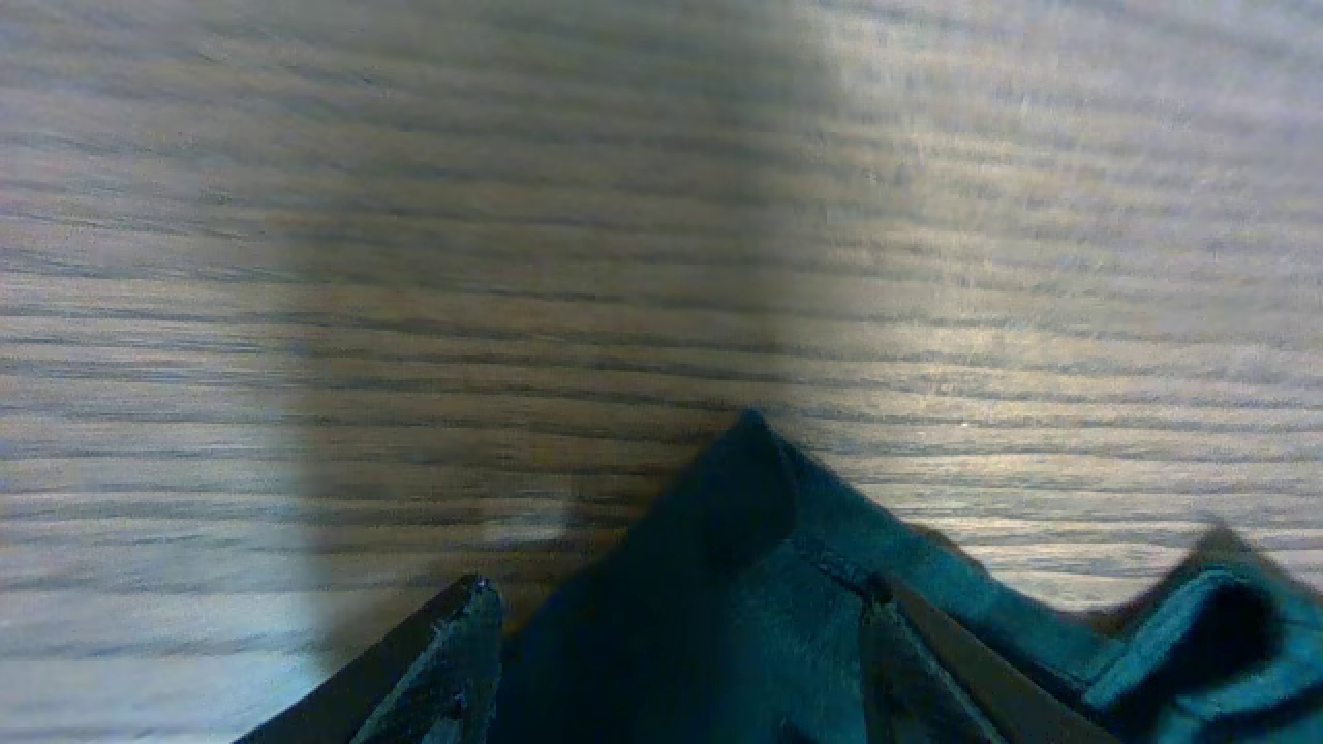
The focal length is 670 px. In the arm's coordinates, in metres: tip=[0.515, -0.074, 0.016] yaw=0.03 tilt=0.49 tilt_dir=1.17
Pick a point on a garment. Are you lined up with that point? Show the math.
Garment: pixel (732, 637)
Where the gripper would land: (635, 566)
Offset right in the picture: about 0.018 m
Offset up in the picture: about -0.015 m
Picture right, in the arm's axes = (cos(yaw), sin(yaw)) = (cos(0.03), sin(0.03)) = (1.000, 0.030)
Picture up, in the arm's axes = (-sin(yaw), cos(yaw)) = (-0.030, 1.000)
Move = offset right * picture right + offset up * picture up = 0.018 * (1.000, 0.030) + (-0.015) * (-0.030, 1.000) = (0.018, -0.014) m
New position = tip + move = (0.515, -0.074) + (0.018, -0.014) = (0.533, -0.088) m
Distance to move = sqrt(0.018^2 + (-0.014)^2) = 0.023 m
Lined up (within 0.02 m)? 0.023 >= 0.02, so no
